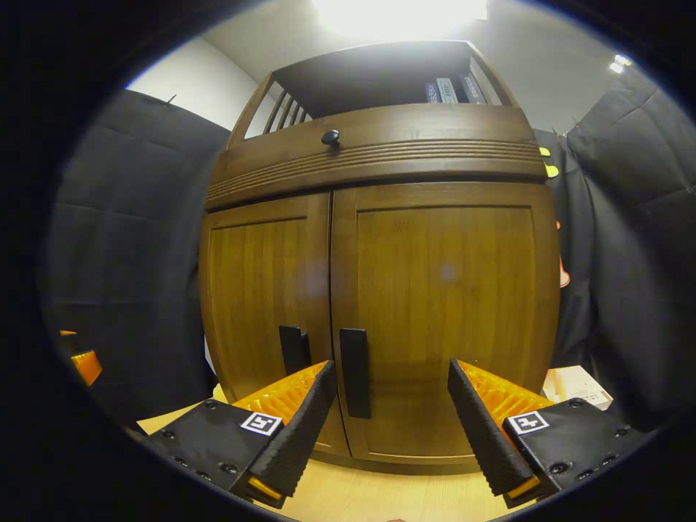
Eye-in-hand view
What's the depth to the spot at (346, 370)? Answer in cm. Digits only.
25.3
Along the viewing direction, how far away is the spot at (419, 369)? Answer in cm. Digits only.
23.9
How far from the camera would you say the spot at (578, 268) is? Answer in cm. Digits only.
59.9
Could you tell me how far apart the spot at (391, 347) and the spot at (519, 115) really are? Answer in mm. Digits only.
412
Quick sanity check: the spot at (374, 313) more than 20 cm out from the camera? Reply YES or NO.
YES.
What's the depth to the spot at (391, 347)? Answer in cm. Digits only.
25.3
